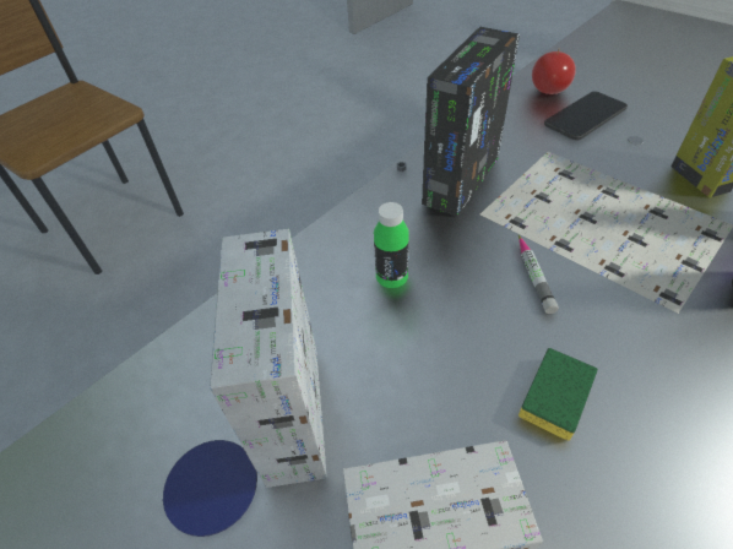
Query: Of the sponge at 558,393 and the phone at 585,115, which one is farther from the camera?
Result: phone
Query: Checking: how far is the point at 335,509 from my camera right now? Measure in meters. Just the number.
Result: 0.504
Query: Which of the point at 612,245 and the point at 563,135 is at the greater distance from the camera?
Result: point at 563,135
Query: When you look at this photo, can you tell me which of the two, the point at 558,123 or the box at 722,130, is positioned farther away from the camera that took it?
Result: point at 558,123
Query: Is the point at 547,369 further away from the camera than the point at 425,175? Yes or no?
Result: No
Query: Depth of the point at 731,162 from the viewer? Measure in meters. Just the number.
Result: 0.729
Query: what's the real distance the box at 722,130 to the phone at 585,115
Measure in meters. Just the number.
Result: 0.247
